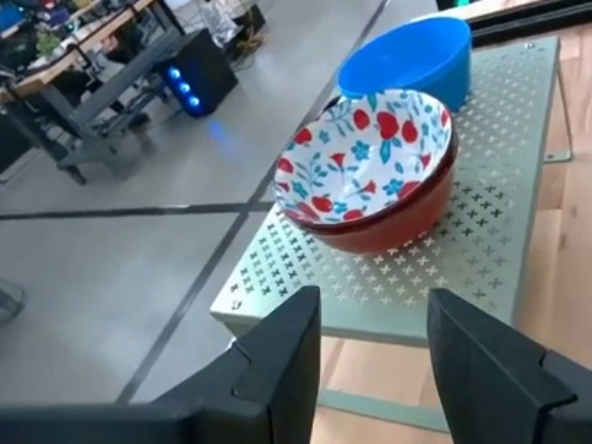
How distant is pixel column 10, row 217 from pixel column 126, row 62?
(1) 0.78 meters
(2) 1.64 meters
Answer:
2
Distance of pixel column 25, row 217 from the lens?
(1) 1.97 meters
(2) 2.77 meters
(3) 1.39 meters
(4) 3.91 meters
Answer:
4
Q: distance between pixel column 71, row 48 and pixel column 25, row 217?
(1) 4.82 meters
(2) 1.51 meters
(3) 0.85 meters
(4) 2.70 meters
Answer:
2
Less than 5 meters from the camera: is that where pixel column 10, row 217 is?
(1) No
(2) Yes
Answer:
2
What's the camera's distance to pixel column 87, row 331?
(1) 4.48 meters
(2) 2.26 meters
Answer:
2
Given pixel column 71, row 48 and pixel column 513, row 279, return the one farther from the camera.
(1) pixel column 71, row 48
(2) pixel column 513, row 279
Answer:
1
